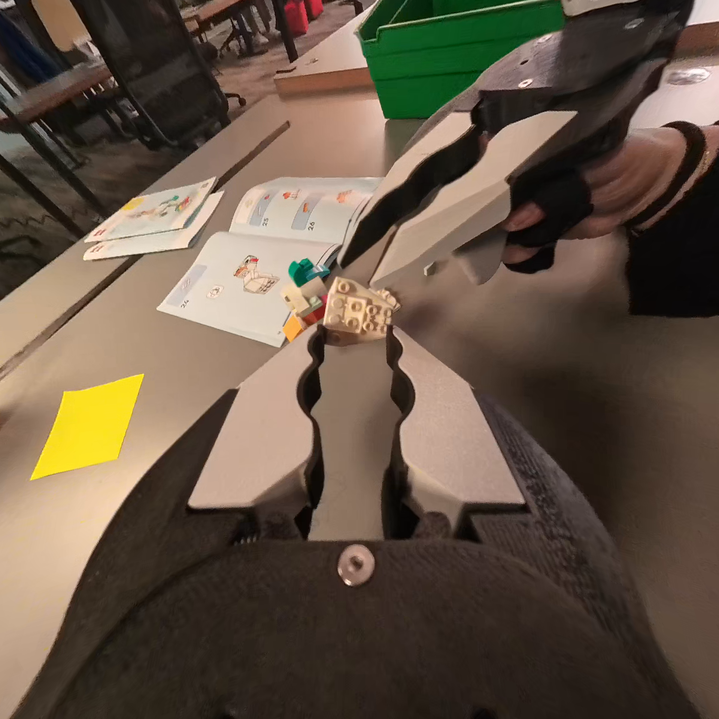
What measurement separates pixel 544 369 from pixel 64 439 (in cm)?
37.3

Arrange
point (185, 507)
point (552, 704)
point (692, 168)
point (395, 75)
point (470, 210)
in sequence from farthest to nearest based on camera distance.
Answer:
1. point (395, 75)
2. point (692, 168)
3. point (470, 210)
4. point (185, 507)
5. point (552, 704)

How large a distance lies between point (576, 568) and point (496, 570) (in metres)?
0.016

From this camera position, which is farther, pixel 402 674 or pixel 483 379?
pixel 483 379

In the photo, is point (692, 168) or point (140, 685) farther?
point (692, 168)

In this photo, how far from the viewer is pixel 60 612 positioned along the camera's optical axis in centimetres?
17.8

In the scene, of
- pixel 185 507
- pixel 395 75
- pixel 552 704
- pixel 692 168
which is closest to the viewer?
pixel 552 704

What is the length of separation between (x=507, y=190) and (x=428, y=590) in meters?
0.131

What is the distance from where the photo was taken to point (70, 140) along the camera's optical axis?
3521 mm

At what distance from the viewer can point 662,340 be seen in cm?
18.2

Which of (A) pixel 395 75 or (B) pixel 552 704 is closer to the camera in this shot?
(B) pixel 552 704

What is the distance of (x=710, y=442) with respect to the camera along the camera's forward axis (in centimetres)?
15.0

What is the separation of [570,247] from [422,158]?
160 mm

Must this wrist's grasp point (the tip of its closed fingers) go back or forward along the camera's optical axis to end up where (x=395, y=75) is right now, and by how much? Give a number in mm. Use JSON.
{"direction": "forward", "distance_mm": 227}

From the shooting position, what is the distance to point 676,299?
0.187 m

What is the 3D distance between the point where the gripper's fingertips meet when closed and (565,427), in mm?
129

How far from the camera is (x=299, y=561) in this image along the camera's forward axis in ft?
0.165

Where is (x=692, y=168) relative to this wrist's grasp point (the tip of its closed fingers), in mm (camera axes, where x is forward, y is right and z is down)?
(1, 169, -82)

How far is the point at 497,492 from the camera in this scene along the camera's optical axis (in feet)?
0.215

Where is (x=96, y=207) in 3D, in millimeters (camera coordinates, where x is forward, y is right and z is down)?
(1786, -1556, -902)

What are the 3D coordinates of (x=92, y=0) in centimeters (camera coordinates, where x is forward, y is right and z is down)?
(123.7, -109.4, -147.4)

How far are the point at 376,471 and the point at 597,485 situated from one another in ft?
0.373

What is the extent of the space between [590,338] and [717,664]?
0.499ft

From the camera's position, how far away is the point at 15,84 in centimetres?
313.2

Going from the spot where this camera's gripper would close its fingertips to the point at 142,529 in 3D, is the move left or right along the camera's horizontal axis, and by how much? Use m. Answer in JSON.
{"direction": "left", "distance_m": 0.042}

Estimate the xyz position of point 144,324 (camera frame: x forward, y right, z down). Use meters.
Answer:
(0.312, -0.223, -0.036)

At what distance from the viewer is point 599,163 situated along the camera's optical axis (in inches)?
5.52
